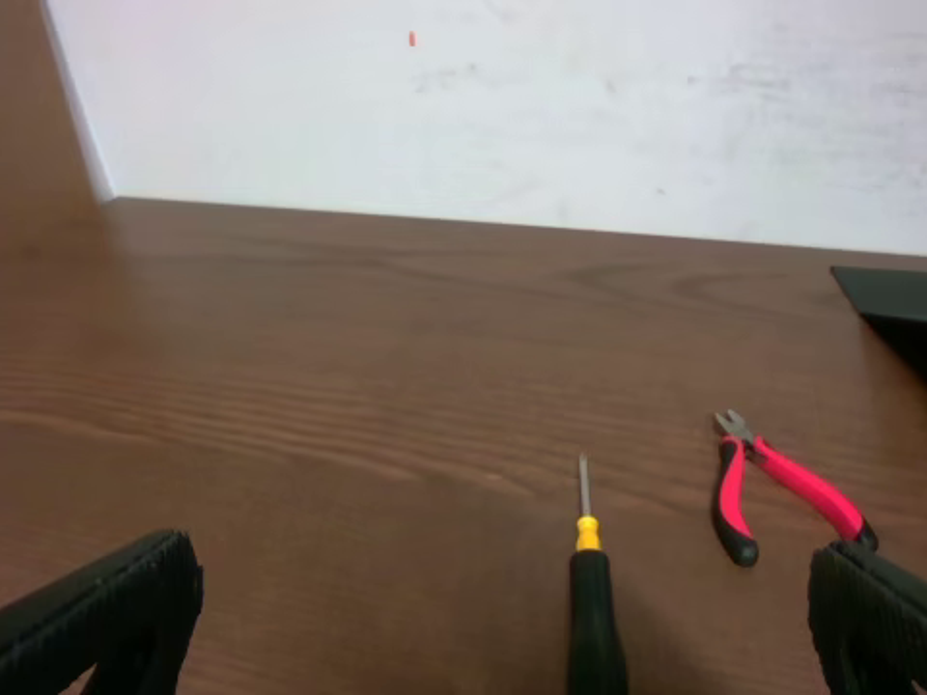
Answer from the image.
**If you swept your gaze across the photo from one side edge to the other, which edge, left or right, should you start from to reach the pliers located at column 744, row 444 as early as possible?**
right

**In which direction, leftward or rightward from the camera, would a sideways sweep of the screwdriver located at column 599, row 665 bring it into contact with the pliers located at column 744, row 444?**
rightward

